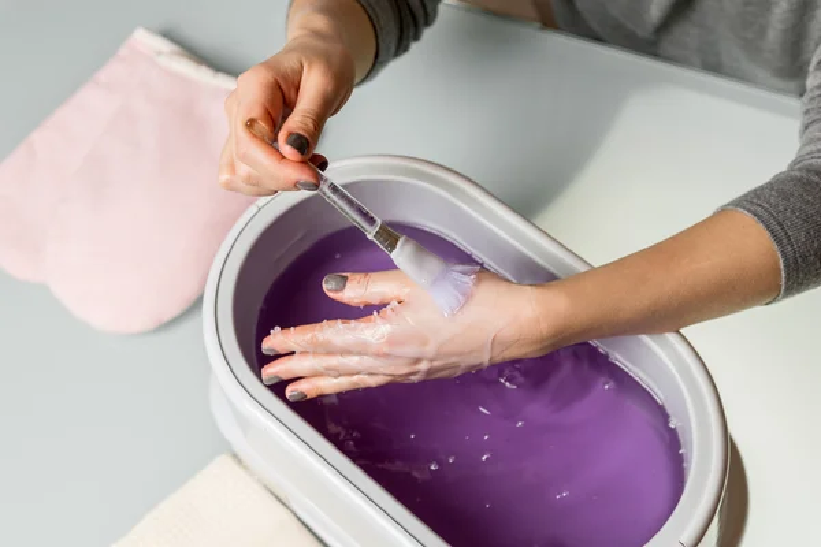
What's your best estimate of how long the wax brush is (m)? -> 0.155 m
